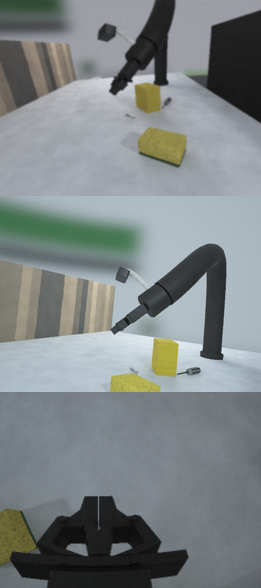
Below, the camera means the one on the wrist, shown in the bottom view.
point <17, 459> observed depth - 25 cm
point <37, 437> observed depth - 25 cm
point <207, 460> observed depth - 26 cm
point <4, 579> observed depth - 22 cm
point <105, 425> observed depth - 26 cm
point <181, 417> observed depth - 26 cm
